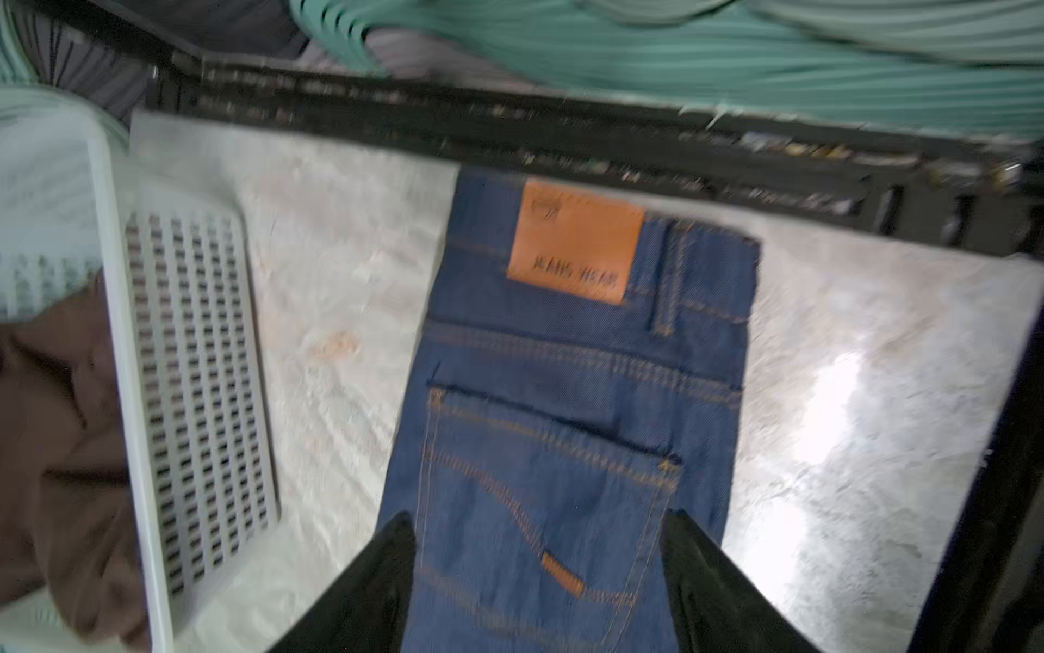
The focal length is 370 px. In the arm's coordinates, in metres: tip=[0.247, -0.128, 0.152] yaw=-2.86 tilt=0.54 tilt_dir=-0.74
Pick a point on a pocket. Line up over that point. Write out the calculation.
Pocket: at (541, 504)
Going straight down, the gripper lands at: (599, 407)
Offset right in the image ≈ -0.039 m
Offset up in the image ≈ -0.065 m
Image right, in the arm's axes = (cos(yaw), sin(yaw)) = (cos(-2.86), sin(-2.86)) = (-0.961, -0.278)
Image up, in the arm's axes = (-sin(yaw), cos(yaw)) = (0.278, -0.961)
Move = offset right × image right + offset up × image up = -0.039 × (-0.961, -0.278) + (-0.065) × (0.278, -0.961) = (0.019, 0.073) m
New position = tip + move = (0.247, -0.128) + (0.019, 0.073) = (0.266, -0.055) m
Length of the move = √(0.019² + 0.073²) = 0.075 m
Lined up already (within 0.02 m)? 0.075 ≥ 0.02, so no
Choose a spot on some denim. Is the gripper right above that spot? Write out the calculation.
Denim: at (571, 423)
Going straight down, the gripper lands at: (599, 407)
Offset right in the image ≈ -0.019 m
Offset up in the image ≈ -0.011 m
Image right, in the arm's axes = (cos(yaw), sin(yaw)) = (cos(-2.86), sin(-2.86)) = (-0.961, -0.278)
Image up, in the arm's axes = (-sin(yaw), cos(yaw)) = (0.278, -0.961)
Move = offset right × image right + offset up × image up = -0.019 × (-0.961, -0.278) + (-0.011) × (0.278, -0.961) = (0.015, 0.016) m
New position = tip + move = (0.247, -0.128) + (0.015, 0.016) = (0.262, -0.112) m
Length of the move = √(0.015² + 0.016²) = 0.022 m
Lined up (within 0.02 m)? 0.022 ≥ 0.02, so no
